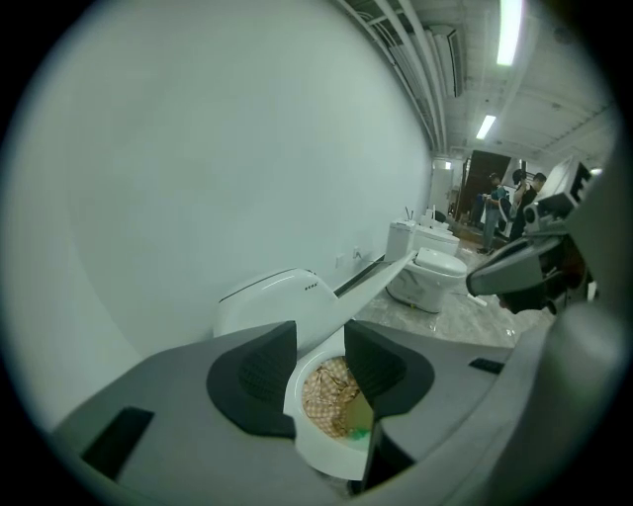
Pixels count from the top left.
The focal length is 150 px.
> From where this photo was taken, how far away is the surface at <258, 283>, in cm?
36.0 cm
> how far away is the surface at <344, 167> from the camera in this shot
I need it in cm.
85.8 cm
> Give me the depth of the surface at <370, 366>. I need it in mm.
65 mm
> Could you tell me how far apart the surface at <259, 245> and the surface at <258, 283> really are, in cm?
29.3 cm
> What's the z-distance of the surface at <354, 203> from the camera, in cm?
103.1 cm
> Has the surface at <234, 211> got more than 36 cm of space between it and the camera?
Yes
